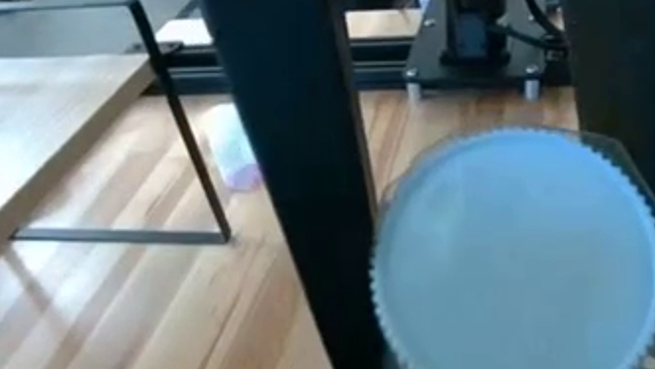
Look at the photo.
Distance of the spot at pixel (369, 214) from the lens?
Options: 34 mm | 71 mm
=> 71 mm
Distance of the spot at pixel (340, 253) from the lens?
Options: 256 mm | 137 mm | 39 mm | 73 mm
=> 73 mm
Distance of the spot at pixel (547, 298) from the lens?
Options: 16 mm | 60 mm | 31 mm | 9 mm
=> 60 mm
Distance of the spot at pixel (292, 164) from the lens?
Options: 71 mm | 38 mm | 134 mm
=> 71 mm
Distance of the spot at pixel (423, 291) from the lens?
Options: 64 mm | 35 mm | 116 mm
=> 64 mm
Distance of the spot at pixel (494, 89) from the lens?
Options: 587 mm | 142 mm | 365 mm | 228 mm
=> 587 mm
